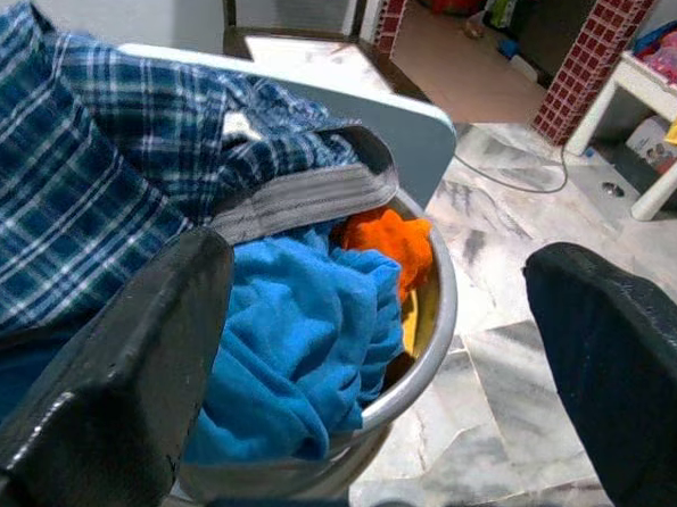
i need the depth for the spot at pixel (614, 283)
7.6 centimeters
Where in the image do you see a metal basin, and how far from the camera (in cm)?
(434, 323), 35.7 centimeters
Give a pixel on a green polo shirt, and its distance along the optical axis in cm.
no green polo shirt in this image
